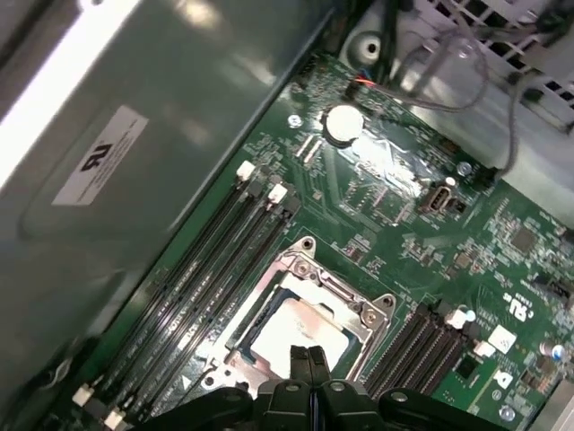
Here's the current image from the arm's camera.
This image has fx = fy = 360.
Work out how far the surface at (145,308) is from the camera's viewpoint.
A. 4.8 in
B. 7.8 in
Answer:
B
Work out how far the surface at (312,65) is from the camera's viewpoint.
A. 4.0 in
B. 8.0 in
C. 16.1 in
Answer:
B
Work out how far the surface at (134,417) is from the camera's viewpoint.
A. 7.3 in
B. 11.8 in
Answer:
A
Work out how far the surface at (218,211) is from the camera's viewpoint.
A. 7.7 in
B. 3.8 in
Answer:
A
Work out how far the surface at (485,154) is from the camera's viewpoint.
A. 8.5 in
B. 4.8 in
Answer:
A
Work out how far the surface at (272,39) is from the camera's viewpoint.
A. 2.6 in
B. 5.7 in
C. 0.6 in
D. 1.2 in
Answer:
B
